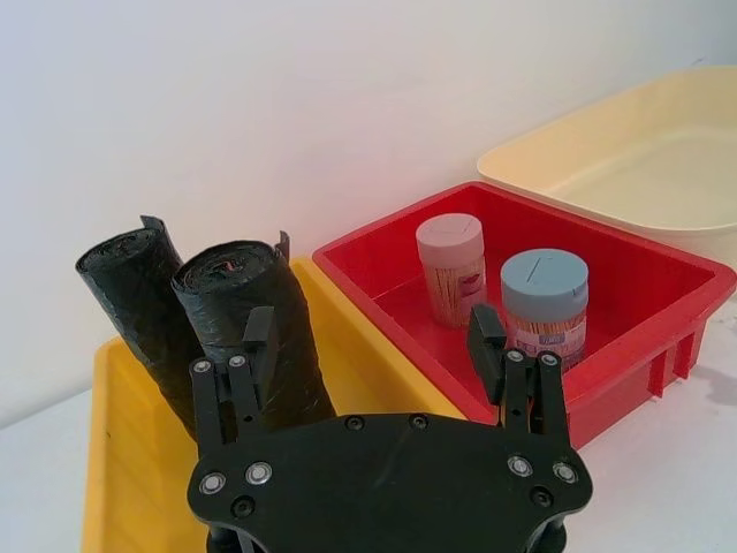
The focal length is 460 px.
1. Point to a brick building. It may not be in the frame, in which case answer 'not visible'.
not visible
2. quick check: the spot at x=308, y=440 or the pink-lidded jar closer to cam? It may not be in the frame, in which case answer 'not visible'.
spot at x=308, y=440
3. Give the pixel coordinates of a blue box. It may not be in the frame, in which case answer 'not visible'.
not visible
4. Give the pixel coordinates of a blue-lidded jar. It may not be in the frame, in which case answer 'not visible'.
x=544, y=304
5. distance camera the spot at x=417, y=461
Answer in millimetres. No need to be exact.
102
